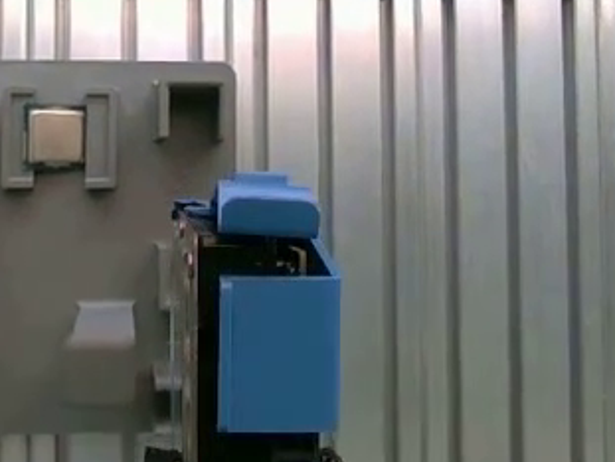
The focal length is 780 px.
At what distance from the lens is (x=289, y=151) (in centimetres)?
47.4

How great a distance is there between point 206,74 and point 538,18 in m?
0.21

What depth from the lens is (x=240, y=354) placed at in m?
0.12

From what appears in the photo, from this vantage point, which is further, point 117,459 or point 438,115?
point 438,115

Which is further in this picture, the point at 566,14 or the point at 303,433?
the point at 566,14

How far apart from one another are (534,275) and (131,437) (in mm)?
265

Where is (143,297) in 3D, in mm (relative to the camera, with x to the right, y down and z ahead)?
(-96, 38, 453)

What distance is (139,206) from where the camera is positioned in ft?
1.47

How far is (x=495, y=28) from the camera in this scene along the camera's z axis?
49.9 centimetres

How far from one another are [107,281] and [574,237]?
0.953 feet

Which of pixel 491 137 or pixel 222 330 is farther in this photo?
pixel 491 137

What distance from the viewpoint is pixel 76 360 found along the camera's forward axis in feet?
1.03

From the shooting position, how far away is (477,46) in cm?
49.7

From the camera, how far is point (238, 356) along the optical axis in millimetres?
121

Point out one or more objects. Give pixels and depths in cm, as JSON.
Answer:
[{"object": "disk", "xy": [54, 137], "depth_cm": 42.5}, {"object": "grey fixture plate", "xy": [20, 360], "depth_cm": 43.9}]

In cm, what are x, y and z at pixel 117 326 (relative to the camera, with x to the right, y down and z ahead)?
(-9.0, 4.5, 37.0)

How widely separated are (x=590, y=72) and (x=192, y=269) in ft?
1.46

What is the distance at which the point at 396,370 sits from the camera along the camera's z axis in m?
0.49
